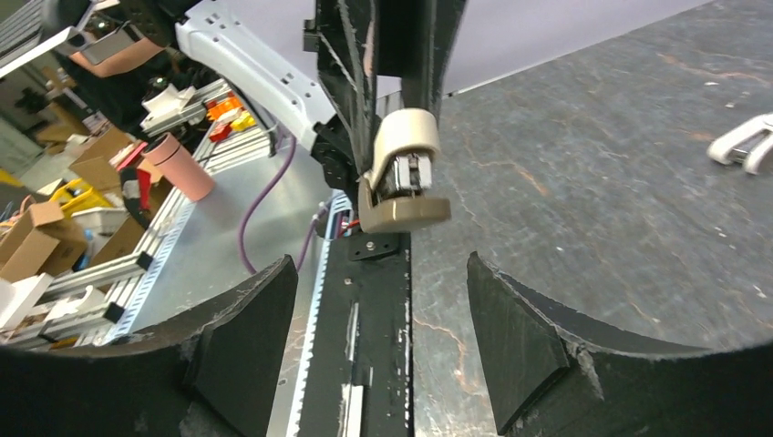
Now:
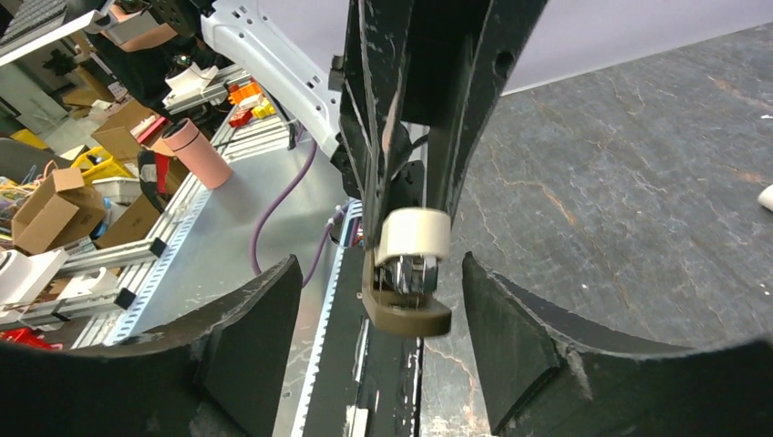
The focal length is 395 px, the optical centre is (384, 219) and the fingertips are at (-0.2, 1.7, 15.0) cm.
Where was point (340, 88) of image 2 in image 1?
[315, 46]
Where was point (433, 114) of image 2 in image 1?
[402, 62]
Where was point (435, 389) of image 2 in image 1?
[426, 358]
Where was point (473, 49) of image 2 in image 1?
out of view
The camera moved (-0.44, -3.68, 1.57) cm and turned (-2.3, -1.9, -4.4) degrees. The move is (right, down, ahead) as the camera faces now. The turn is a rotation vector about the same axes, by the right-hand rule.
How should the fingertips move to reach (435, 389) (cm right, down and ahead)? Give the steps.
In image 1: (426, 358)
Lens distortion: small
Without the rotation = (426, 358) rotated by (2.3, 1.9, 4.4) degrees = (429, 344)
Disparity in y = 344 − 389 = -45 px
Pixels from centre = 344 − 219 = 125 px
Depth = (focal length × move down − pixels from centre × move ahead) ÷ disparity = (395 × (-3.68) − 125 × 1.57) ÷ (-45) = (-1453.6 − 196.25) ÷ (-45) = -1649.85 ÷ (-45) = 36.7 cm
Right of the camera = (x − centre x) × depth ÷ focal length = (435 − 384) × 36.7 ÷ 395 = 4.7 cm
Down from the camera = (y − centre y) × depth ÷ focal length = (389 − 219) × 36.7 ÷ 395 = 15.8 cm
From the fingertips = (right, down, depth) − fingertips = (4.7, 15.8, 36.7) − (-0.2, 1.7, 15.0) = (4.9, 14.1, 21.7) cm
If I closed now, would that point be between the fingertips? no
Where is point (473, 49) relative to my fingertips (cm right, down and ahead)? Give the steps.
In image 1: out of view, so can't triangulate
Depth ≈ 14.8 cm
Right of the camera = (x − centre x) × depth ÷ focal length = (473 − 384) × 14.8 ÷ 395 = 3.3 cm
Down from the camera = (y − centre y) × depth ÷ focal length = (49 − 219) × 14.8 ÷ 395 = -6.4 cm
From the fingertips = (right, down, depth) − fingertips = (3.3, -6.4, 14.8) − (-0.2, 1.7, 15.0) = (3.5, -8.1, -0.2) cm
If I closed now, would that point be between the fingertips? no
